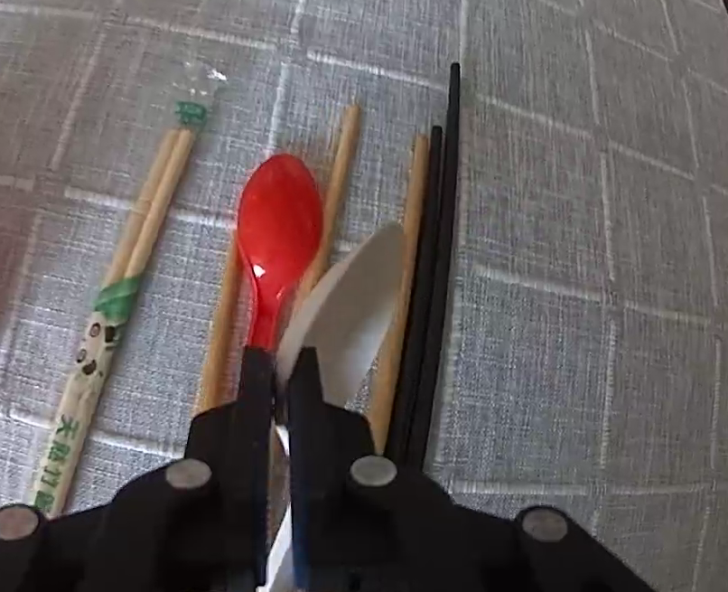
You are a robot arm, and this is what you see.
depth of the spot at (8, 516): 0.065 m
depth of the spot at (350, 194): 0.185 m
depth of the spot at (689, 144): 0.246 m
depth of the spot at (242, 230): 0.164 m
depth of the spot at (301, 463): 0.086 m
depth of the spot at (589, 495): 0.187 m
